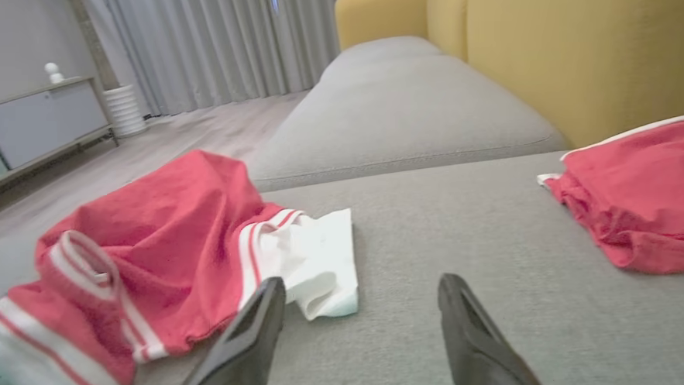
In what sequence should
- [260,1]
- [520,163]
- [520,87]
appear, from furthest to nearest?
[260,1], [520,87], [520,163]

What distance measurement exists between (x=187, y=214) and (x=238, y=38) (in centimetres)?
369.4

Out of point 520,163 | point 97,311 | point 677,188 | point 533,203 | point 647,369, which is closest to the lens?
point 647,369

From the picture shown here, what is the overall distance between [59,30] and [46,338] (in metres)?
3.626

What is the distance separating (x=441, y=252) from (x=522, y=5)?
81.0cm

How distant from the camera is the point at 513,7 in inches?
36.51

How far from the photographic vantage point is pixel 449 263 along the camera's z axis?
0.834ft

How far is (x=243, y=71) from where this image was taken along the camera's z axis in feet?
12.226

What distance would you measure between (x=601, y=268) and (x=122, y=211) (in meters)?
0.333

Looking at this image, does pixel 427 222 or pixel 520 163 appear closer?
pixel 427 222

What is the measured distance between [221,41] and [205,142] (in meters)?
1.511

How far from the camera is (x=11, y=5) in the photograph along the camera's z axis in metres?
2.669

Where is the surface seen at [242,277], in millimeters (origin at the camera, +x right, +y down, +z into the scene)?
(-63, 54, 240)

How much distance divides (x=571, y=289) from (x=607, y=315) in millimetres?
25

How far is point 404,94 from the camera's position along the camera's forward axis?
873 mm

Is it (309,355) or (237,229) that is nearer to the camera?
(309,355)

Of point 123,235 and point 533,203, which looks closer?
point 123,235

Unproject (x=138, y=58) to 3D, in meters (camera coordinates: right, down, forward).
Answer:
(-1.851, -1.202, 3.745)

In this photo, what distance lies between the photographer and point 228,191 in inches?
12.54

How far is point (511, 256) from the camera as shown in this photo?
25.1 cm

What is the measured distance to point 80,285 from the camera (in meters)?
0.209

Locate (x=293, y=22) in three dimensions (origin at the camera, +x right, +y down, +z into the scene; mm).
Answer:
(-415, -1432, 3556)

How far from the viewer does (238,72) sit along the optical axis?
3745 millimetres
